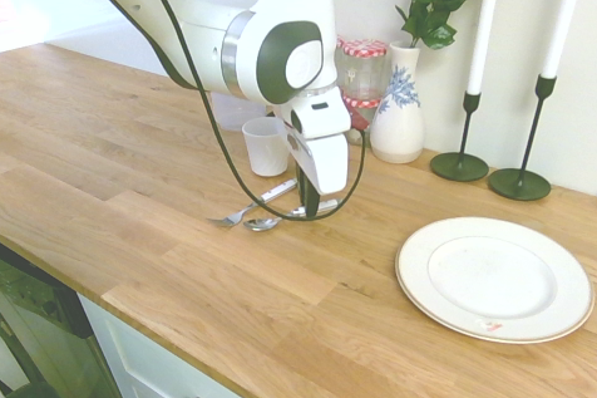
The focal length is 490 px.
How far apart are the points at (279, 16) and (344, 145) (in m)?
0.169
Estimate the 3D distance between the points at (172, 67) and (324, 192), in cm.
23.2
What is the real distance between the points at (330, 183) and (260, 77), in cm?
17.4
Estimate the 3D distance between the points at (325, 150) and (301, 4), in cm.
16.3
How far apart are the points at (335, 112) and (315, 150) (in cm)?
5.3
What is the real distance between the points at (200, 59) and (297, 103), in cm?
13.1
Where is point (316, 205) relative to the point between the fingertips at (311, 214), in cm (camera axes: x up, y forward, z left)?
1.2, -2.4, -0.9
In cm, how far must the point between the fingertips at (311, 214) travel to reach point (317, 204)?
3.0
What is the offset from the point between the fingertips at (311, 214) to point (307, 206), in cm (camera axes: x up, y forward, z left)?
0.9, -2.9, 0.5
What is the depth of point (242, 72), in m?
0.513
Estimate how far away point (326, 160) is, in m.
0.617
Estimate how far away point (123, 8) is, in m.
0.480
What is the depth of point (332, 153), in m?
0.617
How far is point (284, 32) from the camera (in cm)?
50.2
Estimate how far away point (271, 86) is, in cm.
51.6
